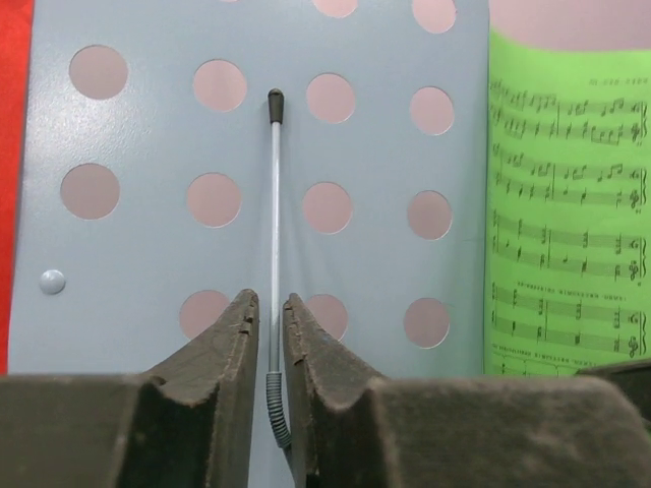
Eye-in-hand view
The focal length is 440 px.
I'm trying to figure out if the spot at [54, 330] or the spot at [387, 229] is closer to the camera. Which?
The spot at [54, 330] is the nearer one.

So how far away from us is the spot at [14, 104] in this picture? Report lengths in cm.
It's about 13.7 cm away.

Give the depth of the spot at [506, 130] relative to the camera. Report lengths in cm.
Roughly 19.8 cm from the viewpoint.

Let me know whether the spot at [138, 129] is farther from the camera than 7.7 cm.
yes

